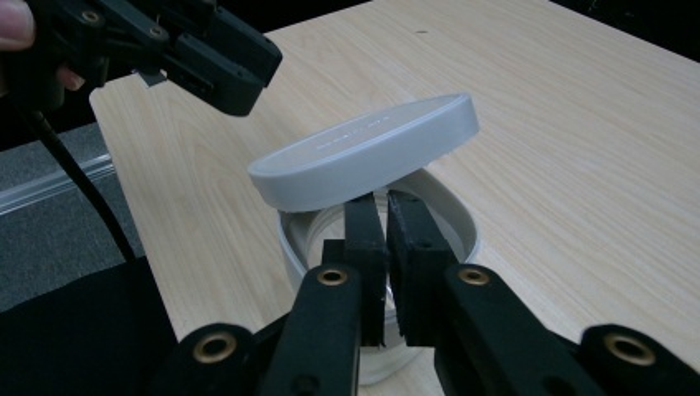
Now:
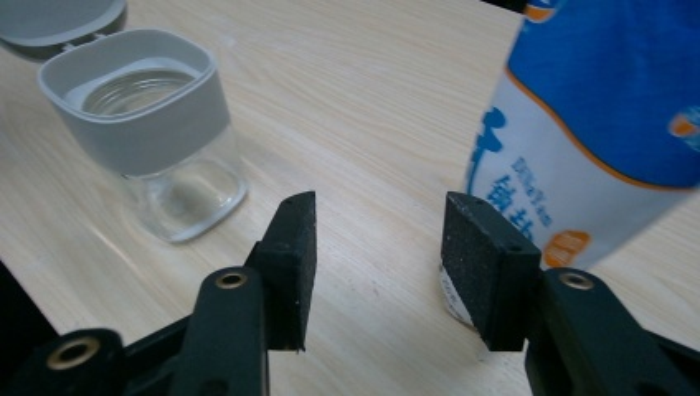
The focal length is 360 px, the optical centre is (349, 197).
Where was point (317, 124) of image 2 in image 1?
[513, 237]
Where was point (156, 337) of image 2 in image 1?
on the gripper
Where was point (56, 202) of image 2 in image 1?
[232, 284]
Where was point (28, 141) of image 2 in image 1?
[211, 197]
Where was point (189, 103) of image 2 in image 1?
hidden
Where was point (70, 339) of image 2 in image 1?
on the gripper
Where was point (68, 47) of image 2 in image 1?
hidden
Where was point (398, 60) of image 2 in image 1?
[613, 155]
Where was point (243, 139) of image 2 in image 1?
hidden
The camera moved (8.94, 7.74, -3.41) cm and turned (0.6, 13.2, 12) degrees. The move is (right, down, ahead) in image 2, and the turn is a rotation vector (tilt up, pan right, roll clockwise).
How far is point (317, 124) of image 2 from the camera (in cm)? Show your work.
Match in image 1: (513, 237)
Lens distortion: small
With the camera's turn undone = (513, 237) rotated by (-0.6, -13.2, -12) degrees = (426, 214)
Disparity in x = 426 - 317 = 109 px
Pixels from centre = 426 - 349 = 77 px
Depth = (focal length * move right - pixels from centre * move ahead) / disparity = (360 * 8.94 - 77 * (-3.41)) / 109 = (3218.4 - (-262.57)) / 109 = 3480.97 / 109 = 31.9 cm
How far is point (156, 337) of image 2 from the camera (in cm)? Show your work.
Match in image 1: it moves with the camera, so can't triangulate
Depth ~ 6.4 cm
